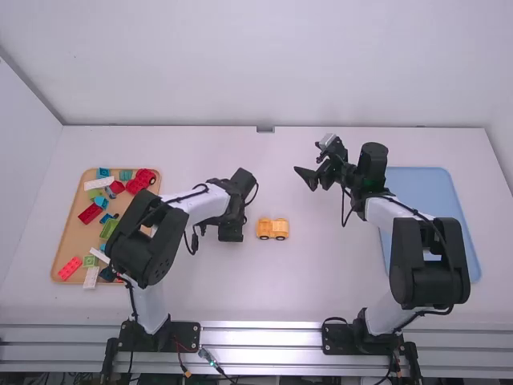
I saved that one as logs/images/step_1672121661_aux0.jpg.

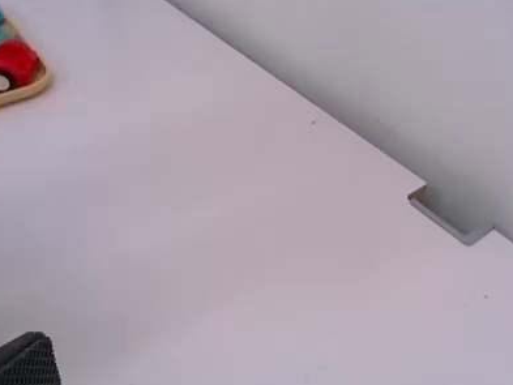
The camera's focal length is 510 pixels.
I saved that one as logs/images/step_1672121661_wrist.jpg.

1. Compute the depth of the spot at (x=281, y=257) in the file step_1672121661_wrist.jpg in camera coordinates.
369 millimeters
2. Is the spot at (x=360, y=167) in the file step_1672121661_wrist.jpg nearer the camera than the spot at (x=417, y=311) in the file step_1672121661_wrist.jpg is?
nope
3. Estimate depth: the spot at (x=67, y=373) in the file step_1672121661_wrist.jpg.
306 millimeters
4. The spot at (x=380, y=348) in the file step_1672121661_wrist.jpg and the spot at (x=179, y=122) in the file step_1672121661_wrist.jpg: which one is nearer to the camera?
the spot at (x=380, y=348) in the file step_1672121661_wrist.jpg
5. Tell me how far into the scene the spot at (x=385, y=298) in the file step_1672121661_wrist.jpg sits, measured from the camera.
341 millimeters
